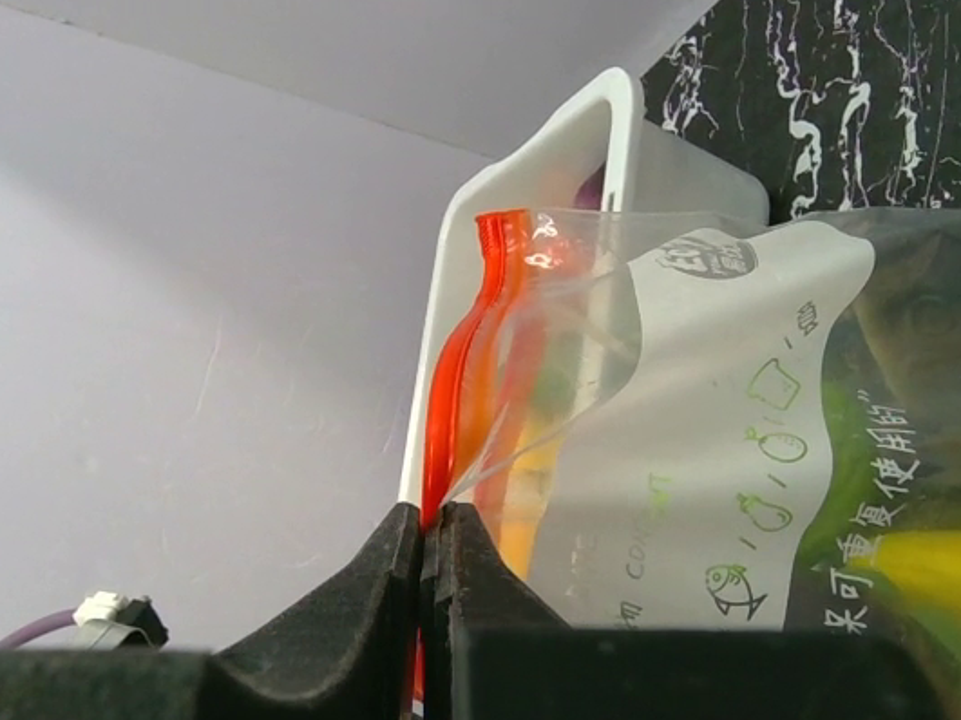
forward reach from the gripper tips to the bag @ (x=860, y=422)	4.7cm
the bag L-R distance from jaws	11.1cm right
